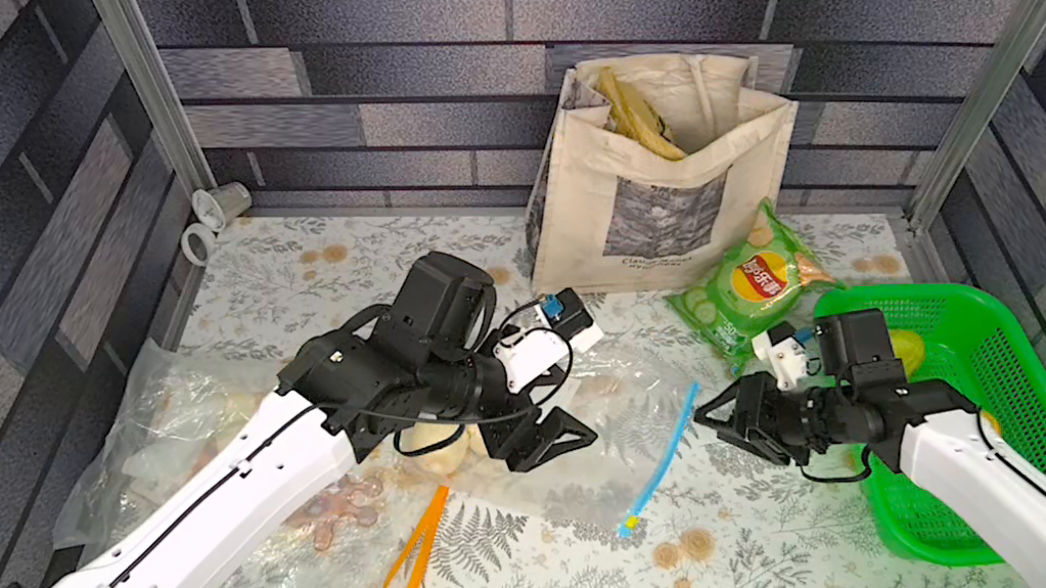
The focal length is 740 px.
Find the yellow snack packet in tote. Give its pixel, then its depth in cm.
(634, 116), 96.7 cm
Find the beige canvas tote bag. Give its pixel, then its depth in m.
(609, 217), 1.010 m
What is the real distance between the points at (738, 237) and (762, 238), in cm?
5.5
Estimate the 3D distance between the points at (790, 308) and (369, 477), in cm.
59.2
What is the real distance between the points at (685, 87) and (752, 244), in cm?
24.7
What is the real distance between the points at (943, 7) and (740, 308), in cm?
48.5
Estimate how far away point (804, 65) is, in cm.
107.8
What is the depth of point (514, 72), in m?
1.079
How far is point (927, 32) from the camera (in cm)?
103.0
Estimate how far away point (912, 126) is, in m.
1.153
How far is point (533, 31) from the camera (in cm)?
102.7
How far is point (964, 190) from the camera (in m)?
1.163
